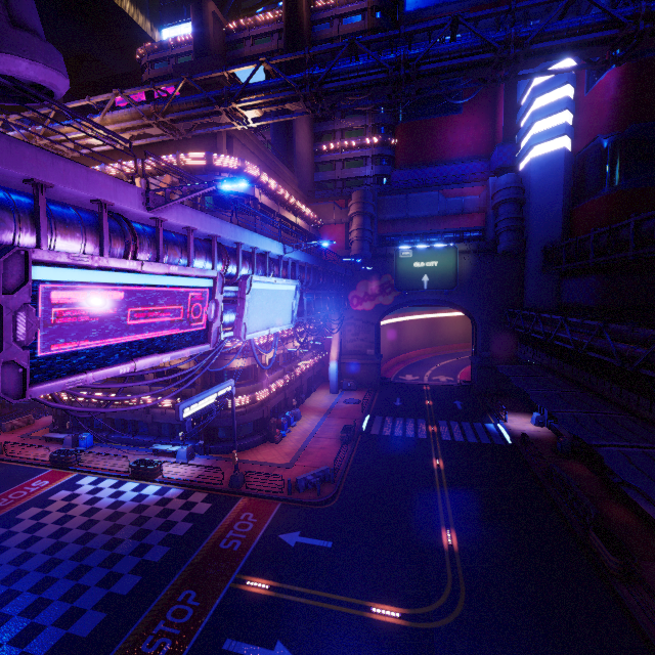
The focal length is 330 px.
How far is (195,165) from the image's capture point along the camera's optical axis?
24.1 m

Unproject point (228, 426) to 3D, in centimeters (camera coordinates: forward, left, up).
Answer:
(2689, 811, -811)

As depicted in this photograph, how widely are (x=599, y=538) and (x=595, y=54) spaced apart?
2309 centimetres

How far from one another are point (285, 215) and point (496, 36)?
2197cm

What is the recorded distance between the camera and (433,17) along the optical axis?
4797cm

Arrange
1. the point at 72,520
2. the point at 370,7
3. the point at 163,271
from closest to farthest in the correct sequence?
1. the point at 163,271
2. the point at 72,520
3. the point at 370,7

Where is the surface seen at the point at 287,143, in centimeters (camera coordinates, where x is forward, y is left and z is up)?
(4184, 517, 2347)

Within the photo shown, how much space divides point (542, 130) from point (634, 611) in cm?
4144

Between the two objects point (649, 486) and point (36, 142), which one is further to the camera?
point (36, 142)

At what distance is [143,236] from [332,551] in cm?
1646

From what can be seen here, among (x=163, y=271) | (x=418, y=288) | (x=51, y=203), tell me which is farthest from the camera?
(x=418, y=288)

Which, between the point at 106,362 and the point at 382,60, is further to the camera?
the point at 382,60

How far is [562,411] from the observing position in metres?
18.8

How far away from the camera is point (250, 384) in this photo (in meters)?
27.2

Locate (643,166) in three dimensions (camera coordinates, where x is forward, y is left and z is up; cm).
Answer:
(2769, -2669, 1363)

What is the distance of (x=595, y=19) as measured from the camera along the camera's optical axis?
1445 centimetres

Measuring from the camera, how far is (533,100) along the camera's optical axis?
121ft

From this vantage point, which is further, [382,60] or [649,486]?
[382,60]

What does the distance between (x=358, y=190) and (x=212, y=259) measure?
104ft

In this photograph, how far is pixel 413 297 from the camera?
4231cm

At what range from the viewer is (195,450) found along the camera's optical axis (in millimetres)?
26688

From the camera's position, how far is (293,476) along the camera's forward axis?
2300 cm

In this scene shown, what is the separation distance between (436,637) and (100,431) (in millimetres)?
30390
